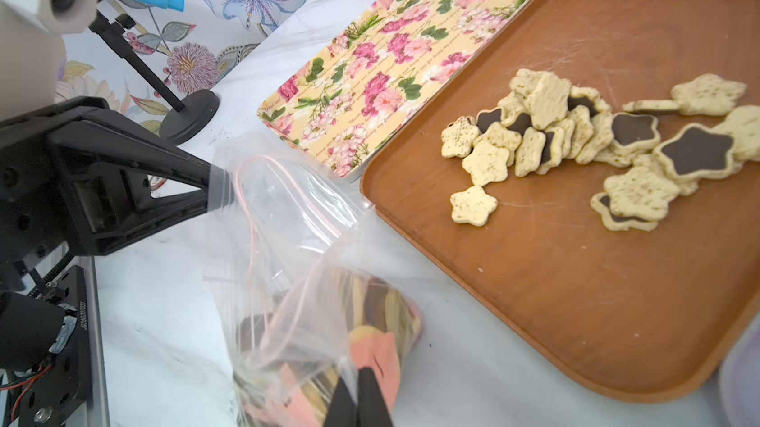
Give the sideways, vertical and forward/back distances from the fingertips to the yellow floral tray at (348, 100). Report lengths in m. Answer in JSON. Use signs: + is right and down and forward. Answer: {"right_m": -0.014, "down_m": -0.045, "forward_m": 0.306}
Side of the brown tray at (634, 306) with respect to the end effector: left or right? Answer in JSON. Answer: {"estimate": "right"}
Would the gripper still be short of the brown tray at (634, 306) after advancing 0.034 meters in the direction it points? Answer in JSON. Answer: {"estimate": true}
